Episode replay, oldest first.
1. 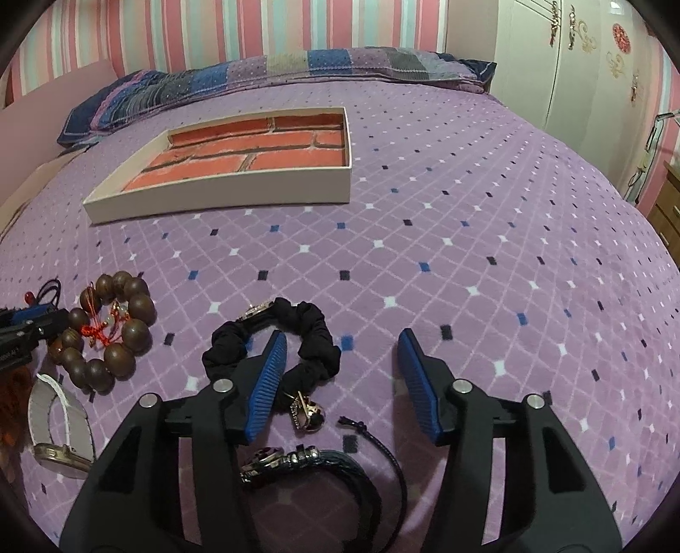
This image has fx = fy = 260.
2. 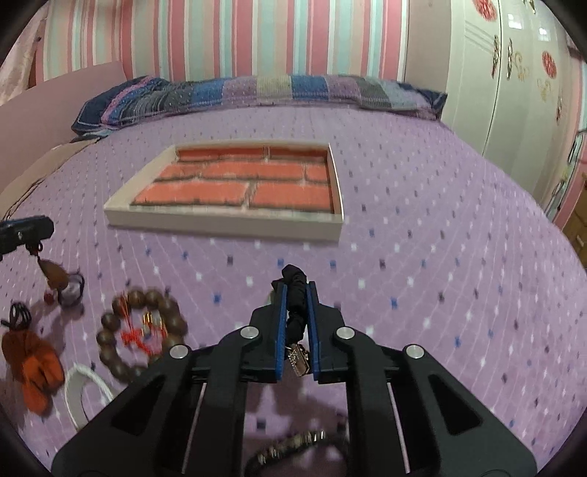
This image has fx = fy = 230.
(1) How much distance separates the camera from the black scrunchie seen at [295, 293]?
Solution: 10.9 centimetres
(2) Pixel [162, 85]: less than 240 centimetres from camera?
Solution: yes
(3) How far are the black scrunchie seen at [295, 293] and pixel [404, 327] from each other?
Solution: 12.0 centimetres
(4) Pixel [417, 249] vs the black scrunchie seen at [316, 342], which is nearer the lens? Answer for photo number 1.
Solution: the black scrunchie seen at [316, 342]
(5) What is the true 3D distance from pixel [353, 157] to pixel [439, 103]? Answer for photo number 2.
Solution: 94.8 centimetres
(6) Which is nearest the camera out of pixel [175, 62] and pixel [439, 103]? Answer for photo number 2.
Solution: pixel [439, 103]
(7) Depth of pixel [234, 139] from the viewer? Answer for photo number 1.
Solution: 35.8 centimetres
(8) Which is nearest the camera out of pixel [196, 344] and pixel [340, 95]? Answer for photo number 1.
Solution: pixel [196, 344]
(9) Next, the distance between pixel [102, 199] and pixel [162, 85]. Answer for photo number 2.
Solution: 140.6 centimetres
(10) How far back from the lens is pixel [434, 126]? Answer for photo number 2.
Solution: 82.7 centimetres
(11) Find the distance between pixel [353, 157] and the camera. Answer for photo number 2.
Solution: 44.1 centimetres
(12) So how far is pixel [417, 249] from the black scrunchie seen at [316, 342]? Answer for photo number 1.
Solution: 10.4 centimetres
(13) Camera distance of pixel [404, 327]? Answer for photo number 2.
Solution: 16.4 centimetres
